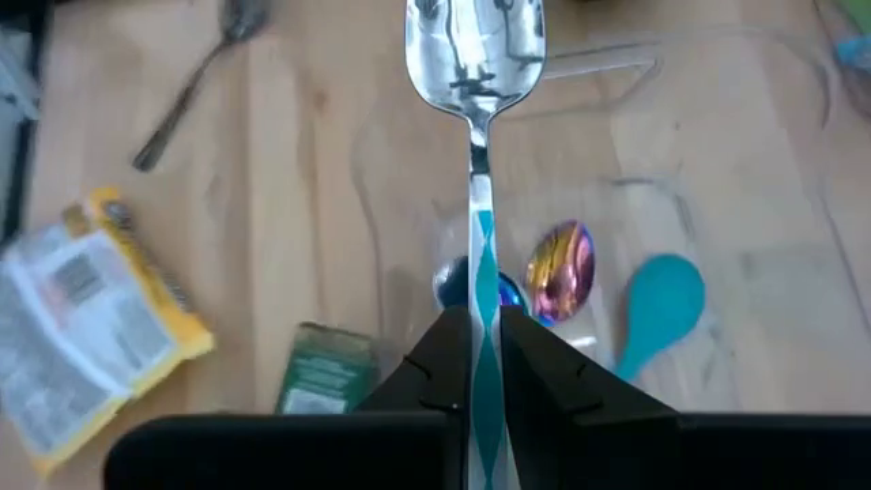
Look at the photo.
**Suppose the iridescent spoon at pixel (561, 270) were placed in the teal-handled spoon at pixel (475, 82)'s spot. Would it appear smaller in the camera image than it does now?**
no

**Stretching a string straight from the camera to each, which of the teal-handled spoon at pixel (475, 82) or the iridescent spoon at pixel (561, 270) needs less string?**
the teal-handled spoon

